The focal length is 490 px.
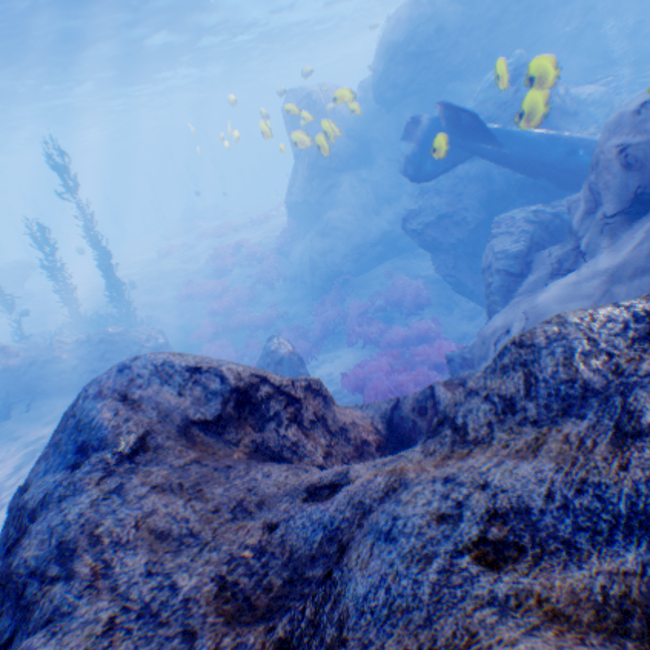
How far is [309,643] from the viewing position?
1.58m

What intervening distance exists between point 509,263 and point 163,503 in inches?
345

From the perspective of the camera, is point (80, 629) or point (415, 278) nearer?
point (80, 629)

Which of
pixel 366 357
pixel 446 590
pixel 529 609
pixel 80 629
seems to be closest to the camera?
pixel 529 609

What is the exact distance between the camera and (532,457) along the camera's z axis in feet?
5.77

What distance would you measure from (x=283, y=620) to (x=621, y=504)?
1071 millimetres

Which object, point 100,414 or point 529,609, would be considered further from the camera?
point 100,414

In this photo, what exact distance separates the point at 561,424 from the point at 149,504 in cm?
176

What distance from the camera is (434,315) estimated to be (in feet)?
53.7

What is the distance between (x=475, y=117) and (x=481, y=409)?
9486 millimetres

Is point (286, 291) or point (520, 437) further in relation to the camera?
point (286, 291)

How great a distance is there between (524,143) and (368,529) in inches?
471

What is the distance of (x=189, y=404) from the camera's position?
3026mm

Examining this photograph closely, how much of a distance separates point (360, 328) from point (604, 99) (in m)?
11.0

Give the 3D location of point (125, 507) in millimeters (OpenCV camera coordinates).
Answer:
(-894, 795, 2301)

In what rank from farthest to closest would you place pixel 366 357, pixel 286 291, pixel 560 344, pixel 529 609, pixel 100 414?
pixel 286 291 → pixel 366 357 → pixel 100 414 → pixel 560 344 → pixel 529 609

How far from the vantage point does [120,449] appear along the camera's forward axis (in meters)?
2.68

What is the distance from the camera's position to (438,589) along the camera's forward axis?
55.2 inches

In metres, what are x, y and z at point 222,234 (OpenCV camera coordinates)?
(-6.83, -6.14, 31.81)

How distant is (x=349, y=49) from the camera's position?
2222 inches

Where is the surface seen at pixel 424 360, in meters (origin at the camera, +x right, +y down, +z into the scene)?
(2.51, 0.80, 12.73)

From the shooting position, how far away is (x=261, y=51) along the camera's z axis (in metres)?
40.6

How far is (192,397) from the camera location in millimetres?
3076
